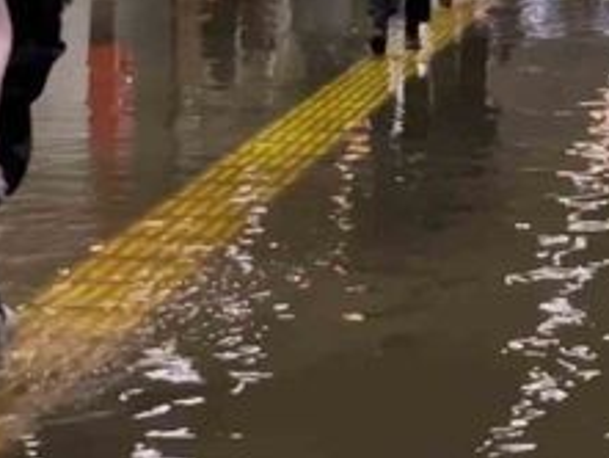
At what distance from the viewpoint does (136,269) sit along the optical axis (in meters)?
7.44

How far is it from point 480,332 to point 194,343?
84 cm

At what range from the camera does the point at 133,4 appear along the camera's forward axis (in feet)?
58.2

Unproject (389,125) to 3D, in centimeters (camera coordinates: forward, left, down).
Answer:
(1083, -41, -50)

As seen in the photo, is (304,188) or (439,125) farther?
(439,125)

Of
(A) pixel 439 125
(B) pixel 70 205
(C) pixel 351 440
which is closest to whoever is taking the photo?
(C) pixel 351 440

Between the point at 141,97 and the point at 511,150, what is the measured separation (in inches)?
100

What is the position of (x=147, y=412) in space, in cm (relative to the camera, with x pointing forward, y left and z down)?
(568, 40, 46)

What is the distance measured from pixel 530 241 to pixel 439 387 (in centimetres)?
209

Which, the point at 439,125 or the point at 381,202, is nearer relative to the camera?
the point at 381,202

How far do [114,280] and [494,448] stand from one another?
2.18 m

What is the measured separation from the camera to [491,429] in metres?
5.57

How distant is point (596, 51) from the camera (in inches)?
559

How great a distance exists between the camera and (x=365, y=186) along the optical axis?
910 centimetres

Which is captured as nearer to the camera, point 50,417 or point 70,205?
point 50,417

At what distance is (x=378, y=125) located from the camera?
35.5ft

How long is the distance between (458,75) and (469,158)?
9.96 ft

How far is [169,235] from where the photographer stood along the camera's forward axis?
8010 millimetres

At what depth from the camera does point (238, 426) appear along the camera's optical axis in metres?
5.56

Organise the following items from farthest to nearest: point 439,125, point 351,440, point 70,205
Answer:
point 439,125
point 70,205
point 351,440

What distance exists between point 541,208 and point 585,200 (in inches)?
10.7

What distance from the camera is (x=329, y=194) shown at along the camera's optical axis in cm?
889

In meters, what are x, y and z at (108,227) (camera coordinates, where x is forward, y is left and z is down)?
(8.17, 0.71, 0.00)
